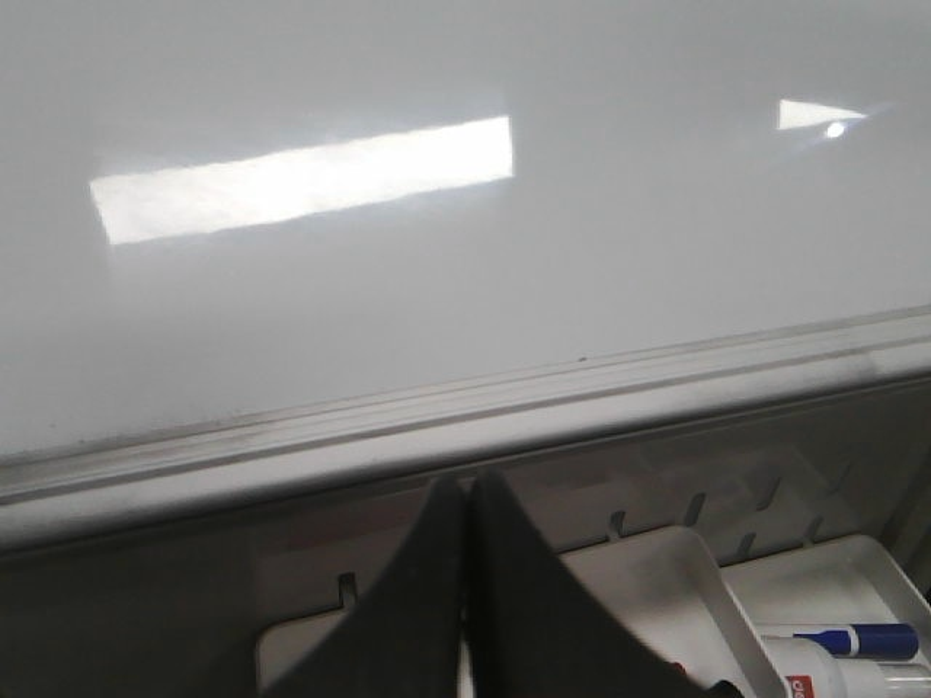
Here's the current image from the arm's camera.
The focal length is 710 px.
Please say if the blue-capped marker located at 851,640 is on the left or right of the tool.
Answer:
Right.
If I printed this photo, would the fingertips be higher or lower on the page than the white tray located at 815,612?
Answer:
Higher.
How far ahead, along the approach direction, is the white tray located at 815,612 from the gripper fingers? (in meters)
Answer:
0.200 m.
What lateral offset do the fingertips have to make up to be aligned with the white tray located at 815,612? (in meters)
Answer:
Right 0.182 m.
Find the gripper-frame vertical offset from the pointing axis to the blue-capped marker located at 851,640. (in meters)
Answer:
Down 0.196 m.
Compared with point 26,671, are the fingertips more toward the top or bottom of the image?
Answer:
Top.
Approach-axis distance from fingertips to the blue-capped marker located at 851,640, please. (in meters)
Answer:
0.179 m.
